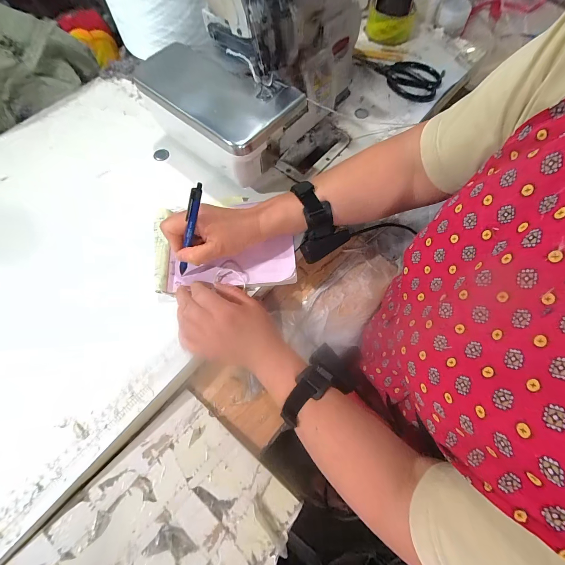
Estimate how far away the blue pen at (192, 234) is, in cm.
34.8
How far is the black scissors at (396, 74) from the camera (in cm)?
56.0
